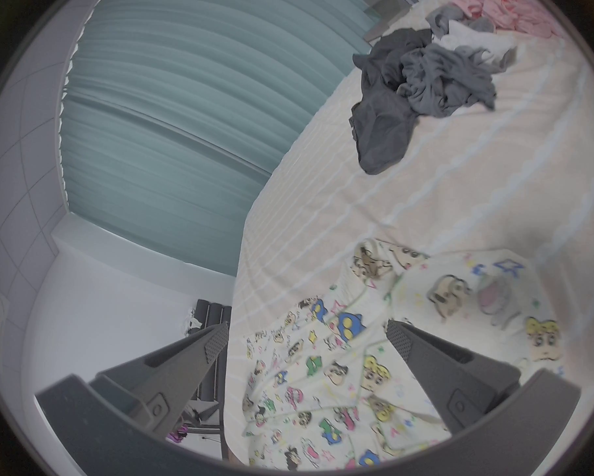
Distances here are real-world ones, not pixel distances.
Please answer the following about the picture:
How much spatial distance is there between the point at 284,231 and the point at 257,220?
472mm

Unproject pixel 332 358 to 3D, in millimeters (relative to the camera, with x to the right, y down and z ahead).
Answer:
(52, 181, 218)

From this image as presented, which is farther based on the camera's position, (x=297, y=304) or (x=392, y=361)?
(x=297, y=304)

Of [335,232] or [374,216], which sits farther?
[335,232]

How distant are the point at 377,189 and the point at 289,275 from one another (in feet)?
0.966

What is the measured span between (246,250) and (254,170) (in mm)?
769

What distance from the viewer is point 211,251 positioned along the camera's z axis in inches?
78.52

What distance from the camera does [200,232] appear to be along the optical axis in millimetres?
1767

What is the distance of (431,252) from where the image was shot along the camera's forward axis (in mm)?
165

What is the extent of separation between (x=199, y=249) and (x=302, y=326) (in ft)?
6.682

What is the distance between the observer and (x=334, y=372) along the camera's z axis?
0.673 feet

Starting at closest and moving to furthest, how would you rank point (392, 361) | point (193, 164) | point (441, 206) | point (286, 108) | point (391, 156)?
point (392, 361), point (441, 206), point (391, 156), point (286, 108), point (193, 164)

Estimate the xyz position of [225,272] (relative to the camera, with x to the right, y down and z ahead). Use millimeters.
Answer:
(-1025, 487, 2318)

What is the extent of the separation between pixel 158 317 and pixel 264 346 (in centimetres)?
211.2

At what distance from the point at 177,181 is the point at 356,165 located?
5.291ft

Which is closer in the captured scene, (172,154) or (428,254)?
(428,254)

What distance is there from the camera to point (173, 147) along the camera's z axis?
1.110 meters

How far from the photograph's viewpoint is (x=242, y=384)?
0.442 meters

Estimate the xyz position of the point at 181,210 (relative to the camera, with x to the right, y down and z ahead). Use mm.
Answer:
(-1189, -285, 1545)

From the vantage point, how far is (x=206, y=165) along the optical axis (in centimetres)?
127.8

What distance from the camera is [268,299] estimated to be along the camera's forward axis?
1.608 ft

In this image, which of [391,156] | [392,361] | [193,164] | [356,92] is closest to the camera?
[392,361]

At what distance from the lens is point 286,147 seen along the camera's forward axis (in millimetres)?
1266
